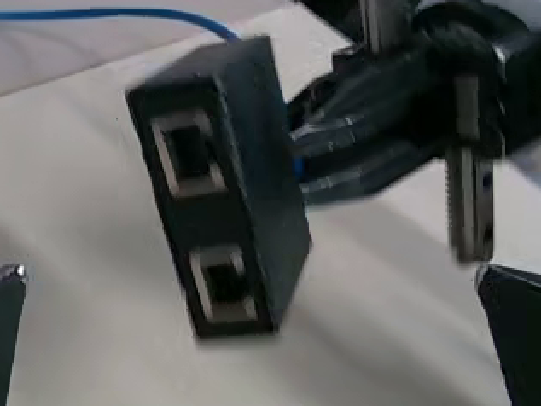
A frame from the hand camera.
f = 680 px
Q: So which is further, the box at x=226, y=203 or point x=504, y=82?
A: point x=504, y=82
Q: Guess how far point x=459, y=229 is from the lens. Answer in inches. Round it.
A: around 9 inches
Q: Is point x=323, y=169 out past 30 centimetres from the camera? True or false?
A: false
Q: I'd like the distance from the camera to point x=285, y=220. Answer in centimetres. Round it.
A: around 15 centimetres
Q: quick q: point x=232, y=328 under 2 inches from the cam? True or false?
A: false
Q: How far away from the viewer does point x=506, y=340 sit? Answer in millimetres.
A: around 98 millimetres
